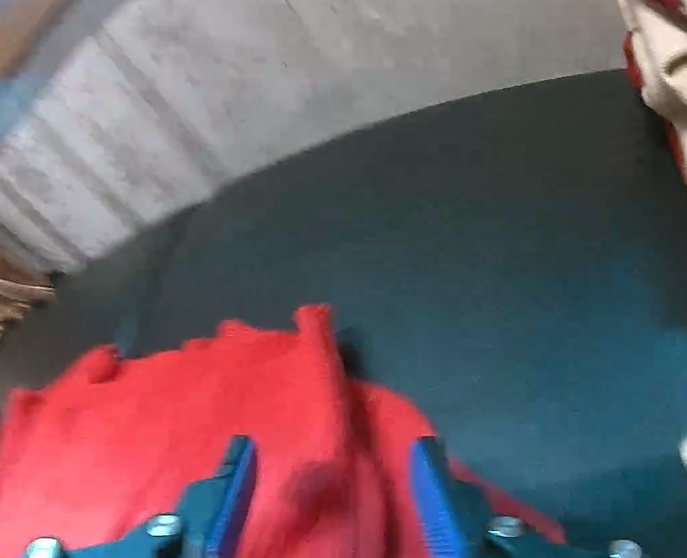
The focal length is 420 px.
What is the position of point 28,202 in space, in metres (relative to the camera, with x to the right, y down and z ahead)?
(-0.526, -0.148, 0.546)

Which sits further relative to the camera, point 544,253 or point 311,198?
point 311,198

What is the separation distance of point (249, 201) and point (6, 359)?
0.62 meters

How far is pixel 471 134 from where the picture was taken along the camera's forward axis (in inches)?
13.43

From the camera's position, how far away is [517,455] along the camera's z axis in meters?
0.16

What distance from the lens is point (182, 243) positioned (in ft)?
1.56

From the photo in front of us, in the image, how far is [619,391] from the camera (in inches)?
6.14

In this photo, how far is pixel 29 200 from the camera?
54.1 cm

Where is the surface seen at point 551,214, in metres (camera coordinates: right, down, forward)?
(0.135, -0.045, 0.244)

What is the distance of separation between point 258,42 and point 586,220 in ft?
1.11

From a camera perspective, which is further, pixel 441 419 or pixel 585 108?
pixel 585 108

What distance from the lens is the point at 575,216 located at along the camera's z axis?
0.766 feet

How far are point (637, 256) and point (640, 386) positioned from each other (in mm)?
81

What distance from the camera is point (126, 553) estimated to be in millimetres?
60

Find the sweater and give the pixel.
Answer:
(264,505)

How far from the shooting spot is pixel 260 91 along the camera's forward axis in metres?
0.41

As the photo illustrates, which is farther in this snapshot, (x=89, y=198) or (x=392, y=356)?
(x=89, y=198)

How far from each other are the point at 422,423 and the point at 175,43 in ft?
1.41
